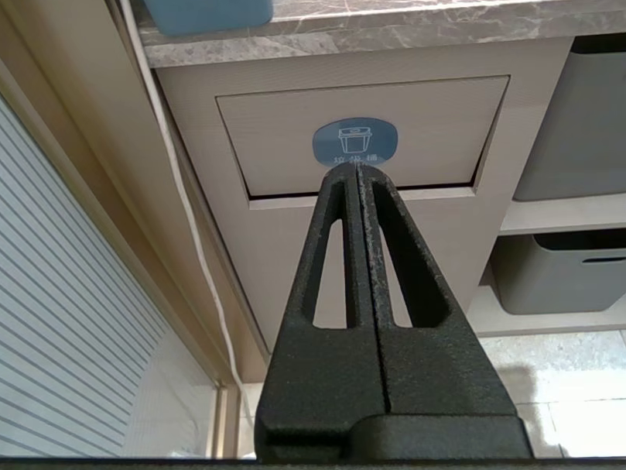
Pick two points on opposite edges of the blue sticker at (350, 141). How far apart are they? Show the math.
True size ≈ 10.0 cm
Endpoints: (312, 143), (396, 139)
Apparent size = √((396 - 312)² + (143 - 139)²) = 84 px
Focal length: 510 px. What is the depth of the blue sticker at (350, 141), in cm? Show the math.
Distance from the camera = focal length · true size / apparent size = 510 · 10.0 / 84 = 60.7 cm
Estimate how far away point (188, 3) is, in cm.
38.5
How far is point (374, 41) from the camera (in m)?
0.430
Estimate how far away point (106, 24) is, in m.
0.387
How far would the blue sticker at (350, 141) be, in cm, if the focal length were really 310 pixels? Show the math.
Distance from the camera = focal length · true size / apparent size = 310 · 10.0 / 84 = 36.9 cm
